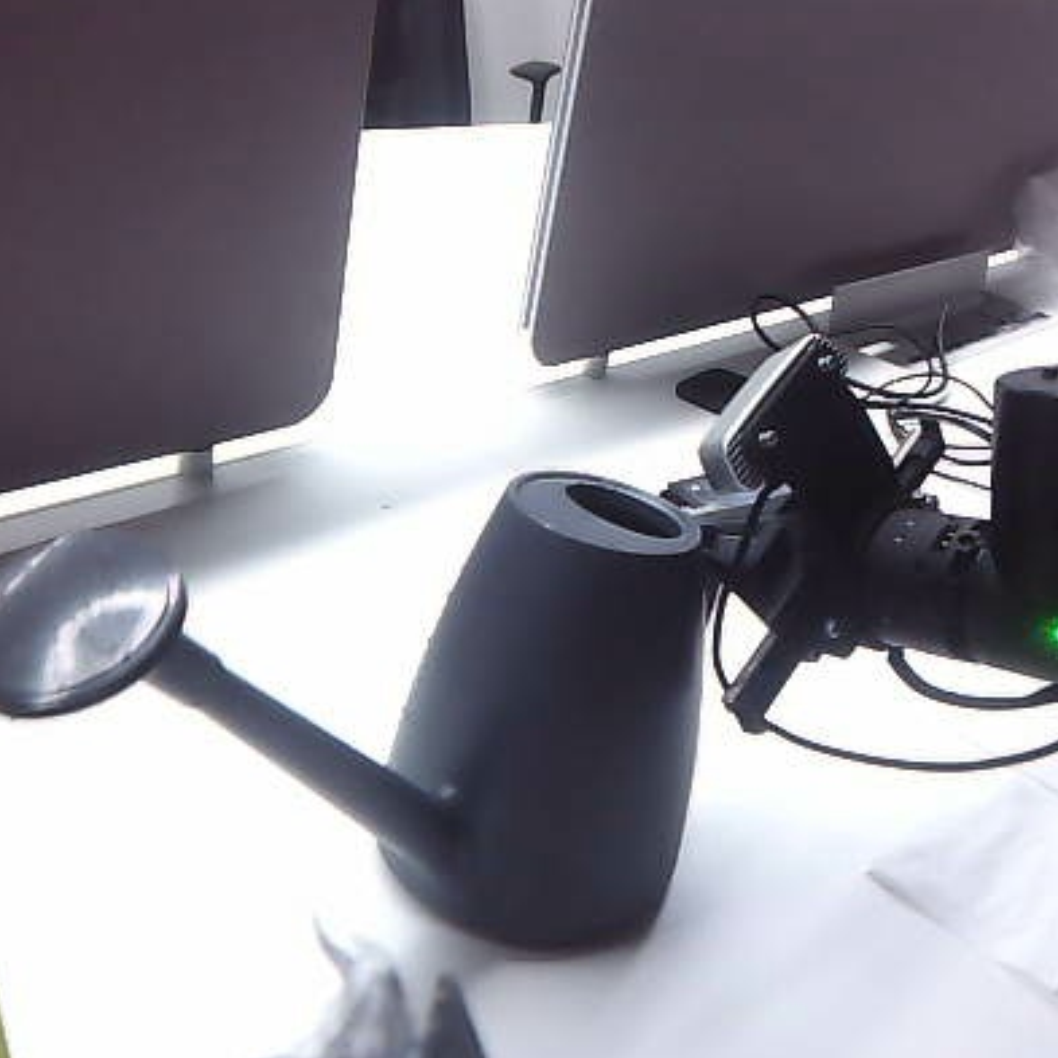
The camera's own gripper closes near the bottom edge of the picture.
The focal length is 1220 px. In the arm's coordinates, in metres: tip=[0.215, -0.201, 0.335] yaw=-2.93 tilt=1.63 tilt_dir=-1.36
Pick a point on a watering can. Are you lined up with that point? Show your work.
Watering can: at (550, 690)
Where the gripper would land, going straight down: below the picture
Gap right in the picture ≈ 0.035 m
Gap up in the picture ≈ 0.325 m
Picture right, in the arm's axes = (cos(yaw), sin(yaw)) = (cos(-2.93), sin(-2.93)) = (-0.978, -0.210)
Picture up, in the arm's axes = (-sin(yaw), cos(yaw)) = (0.210, -0.978)
Move = gap right * picture right + gap up * picture up = 0.035 * (-0.978, -0.210) + 0.325 * (0.210, -0.978) = (0.034, -0.325) m
New position = tip + move = (0.215, -0.201) + (0.034, -0.325) = (0.249, -0.526) m
Length of the move = sqrt(0.034^2 + (-0.325)^2) = 0.327 m
Lined up (within 0.02 m)? 0.327 >= 0.02, so no
